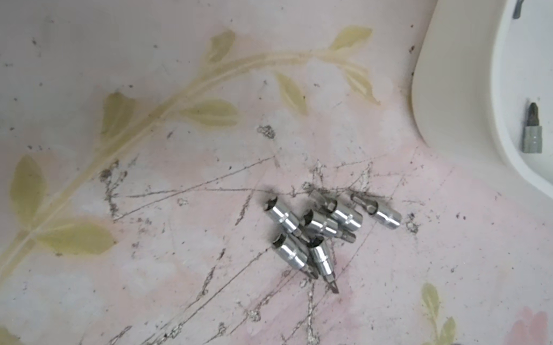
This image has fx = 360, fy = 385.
**What is the distance between the camera and the spot at (354, 22)?**
20.1cm

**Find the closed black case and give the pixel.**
No closed black case in view, so I can't say.

**What's the camera depth reading for the spot at (33, 336)?**
15.4cm

**What's the range from the camera to the storage box?**
17.9cm

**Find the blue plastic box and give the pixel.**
This photo doesn't show any blue plastic box.

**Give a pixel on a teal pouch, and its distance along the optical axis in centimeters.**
I can't see the teal pouch here.

